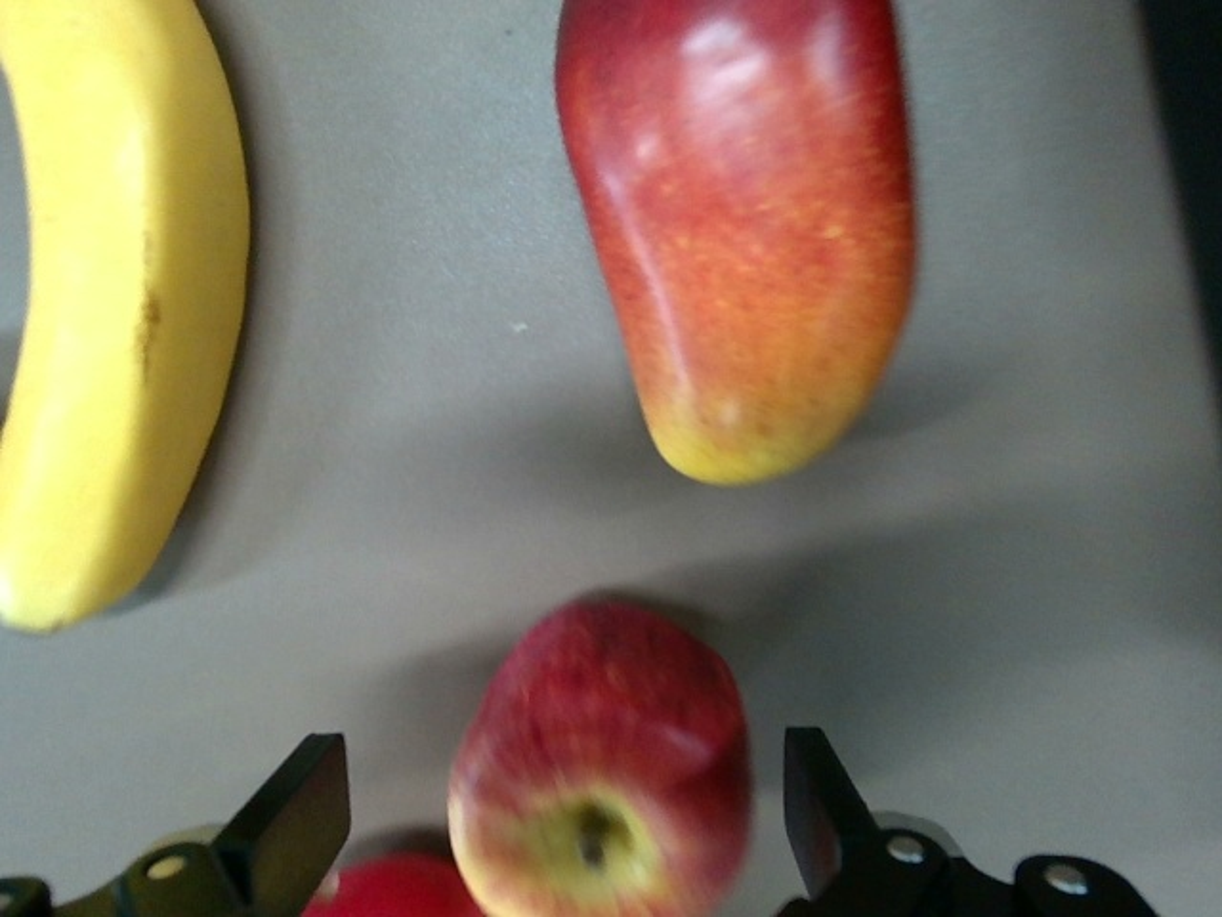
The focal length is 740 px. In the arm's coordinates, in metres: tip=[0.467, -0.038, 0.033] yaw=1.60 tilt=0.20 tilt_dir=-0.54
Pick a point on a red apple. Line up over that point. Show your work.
Red apple: pixel (600, 778)
Where the gripper would land: (570, 746)
Offset right in the picture ≈ 0.009 m
Offset up in the picture ≈ 0.005 m (as if seen from straight overhead; perspective puts the point's pixel below the landing spot)
Picture right, in the arm's axes = (cos(yaw), sin(yaw)) = (cos(1.60), sin(1.60)) = (-0.029, 1.000)
Picture up, in the arm's axes = (-sin(yaw), cos(yaw)) = (-1.000, -0.029)
Move = offset right · picture right + offset up · picture up = 0.009 · (-0.029, 1.000) + 0.005 · (-1.000, -0.029) = (-0.005, 0.009) m
New position = tip + move = (0.467, -0.038) + (-0.005, 0.009) = (0.462, -0.029) m
Length of the move = √((-0.005)² + 0.009²) = 0.010 m
Lined up before the move (within 0.02 m)? 0.010 < 0.02, so yes
